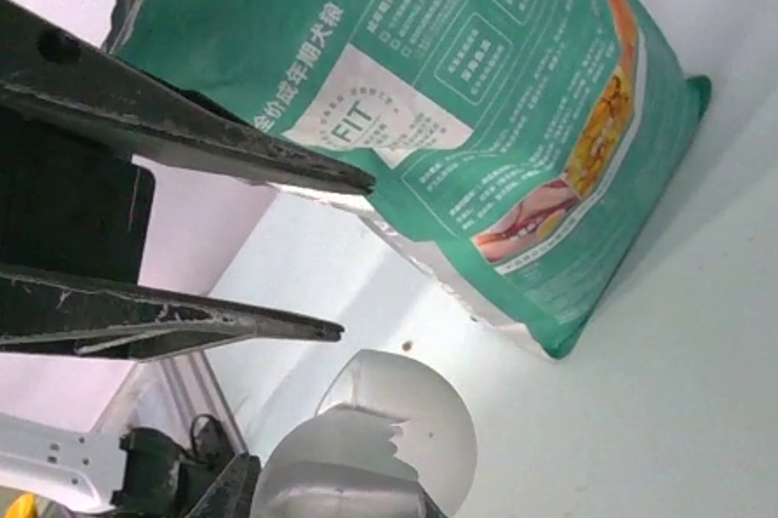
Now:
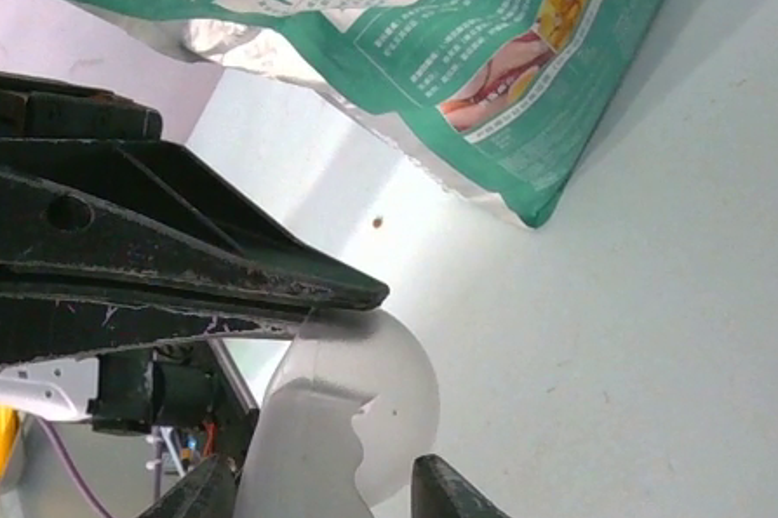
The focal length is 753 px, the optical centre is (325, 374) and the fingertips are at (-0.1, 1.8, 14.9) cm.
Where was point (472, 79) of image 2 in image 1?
[505, 216]
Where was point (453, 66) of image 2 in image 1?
[488, 204]
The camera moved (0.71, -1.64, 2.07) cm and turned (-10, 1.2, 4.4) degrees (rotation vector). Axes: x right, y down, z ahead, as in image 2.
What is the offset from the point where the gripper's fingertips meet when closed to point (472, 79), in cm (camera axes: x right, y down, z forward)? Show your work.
Same point in image 1: (505, 216)
Lens distortion: small, but there's too little parallax to triangulate reliably
Depth by eye ≈ 34.9 cm
Right of the camera ≈ 6.9 cm
Down from the camera ≈ -13.8 cm
Offset = (right, down, depth) - fingertips = (6.9, -13.8, 34.9) - (-0.1, 1.8, 14.9) = (7.0, -15.6, 20.0) cm
Would closing now pinch that exact spot? no
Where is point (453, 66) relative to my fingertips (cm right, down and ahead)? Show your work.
Same point in image 1: (488, 204)
Lens distortion: small, but there's too little parallax to triangulate reliably
Depth by eye ≈ 34.1 cm
Right of the camera ≈ 5.8 cm
Down from the camera ≈ -14.1 cm
Offset = (right, down, depth) - fingertips = (5.8, -14.1, 34.1) - (-0.1, 1.8, 14.9) = (5.9, -15.9, 19.2) cm
Would closing now pinch that exact spot? no
